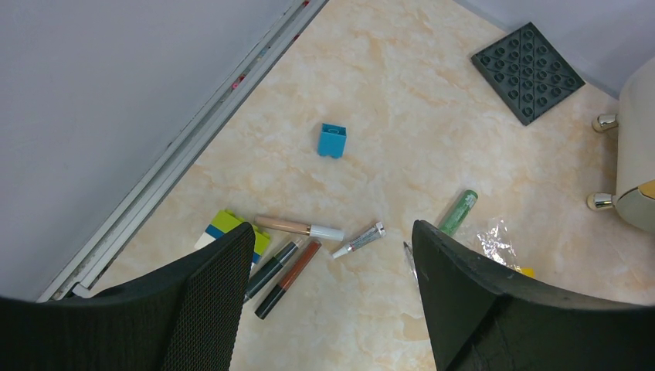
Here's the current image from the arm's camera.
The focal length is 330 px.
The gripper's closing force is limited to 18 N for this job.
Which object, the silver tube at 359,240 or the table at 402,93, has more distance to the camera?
The table.
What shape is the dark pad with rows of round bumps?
It is a flat square.
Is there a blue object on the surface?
Yes, there is.
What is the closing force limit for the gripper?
The closing force limit is 18 N.
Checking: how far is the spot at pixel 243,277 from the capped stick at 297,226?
25.8 cm.
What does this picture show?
A black two-fingered gripper is above a beige marbled surface with pen-like sticks, a small tube, a blue block, a clear plastic wrapper and a dark textured pad scattered on it.
